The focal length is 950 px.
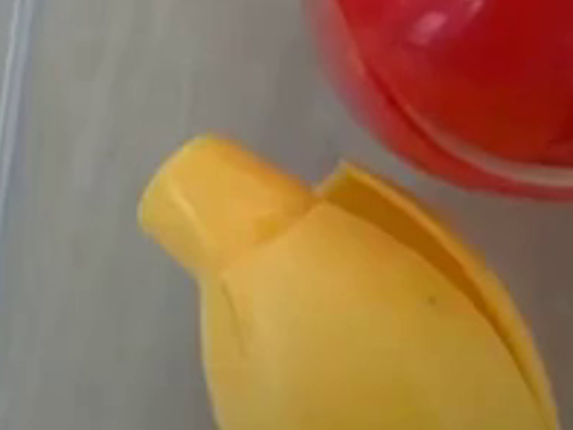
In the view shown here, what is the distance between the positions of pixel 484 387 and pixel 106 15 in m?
0.084

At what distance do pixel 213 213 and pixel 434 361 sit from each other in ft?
0.082

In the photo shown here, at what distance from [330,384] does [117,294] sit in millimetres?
65

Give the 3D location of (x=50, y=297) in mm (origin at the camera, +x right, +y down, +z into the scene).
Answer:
(-36, 13, 142)

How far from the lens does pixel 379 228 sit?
9.2 cm

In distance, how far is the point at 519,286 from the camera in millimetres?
125

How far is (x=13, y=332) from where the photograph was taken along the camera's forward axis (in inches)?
5.66

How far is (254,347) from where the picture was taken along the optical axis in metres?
0.084

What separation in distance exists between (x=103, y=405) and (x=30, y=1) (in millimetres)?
61

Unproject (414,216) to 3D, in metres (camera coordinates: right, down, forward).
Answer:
(0.012, 0.000, 0.091)

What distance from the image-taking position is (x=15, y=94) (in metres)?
0.144

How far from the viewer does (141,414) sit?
5.46 inches

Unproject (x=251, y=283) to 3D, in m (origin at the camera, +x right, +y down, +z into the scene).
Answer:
(-0.003, 0.006, 0.086)

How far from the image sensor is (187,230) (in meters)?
0.091

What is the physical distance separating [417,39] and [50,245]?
0.078 m

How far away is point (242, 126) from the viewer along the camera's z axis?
13.5 cm

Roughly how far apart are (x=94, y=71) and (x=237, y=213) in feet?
0.196

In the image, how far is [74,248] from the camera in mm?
141
